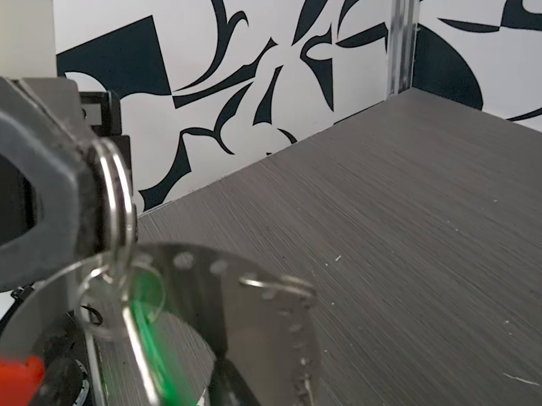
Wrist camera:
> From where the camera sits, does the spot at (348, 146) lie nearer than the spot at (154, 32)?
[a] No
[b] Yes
[a]
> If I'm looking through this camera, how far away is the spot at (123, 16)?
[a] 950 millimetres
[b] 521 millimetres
[b]
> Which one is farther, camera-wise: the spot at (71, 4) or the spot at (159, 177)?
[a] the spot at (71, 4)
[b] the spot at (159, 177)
[b]
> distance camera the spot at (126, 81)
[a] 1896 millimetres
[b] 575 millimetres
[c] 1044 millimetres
[b]
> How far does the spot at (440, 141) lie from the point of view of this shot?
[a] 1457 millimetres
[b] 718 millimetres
[b]
